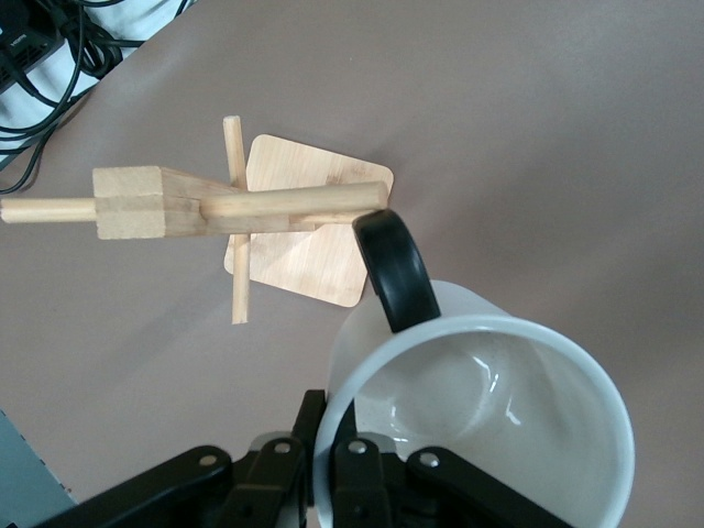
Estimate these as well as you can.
[request] Checking: how far is the wooden rack seen at x=308, y=220 from my camera right now? Give it in mm.
[reply] 197 millimetres
[request] What is the depth value of the spot at pixel x=319, y=204? Give it in mm.
[reply] 180 millimetres
[request] What is the depth value of the spot at pixel x=206, y=451? Give it in mm.
[reply] 112 millimetres
[request] What depth does the camera see the spot at pixel x=345, y=267 at? Give it in mm.
[reply] 479 millimetres
[request] Estimate the real-world distance between the wooden rack seen at x=308, y=220 and the spot at pixel x=319, y=204. Give it in mm.
[reply] 18 millimetres
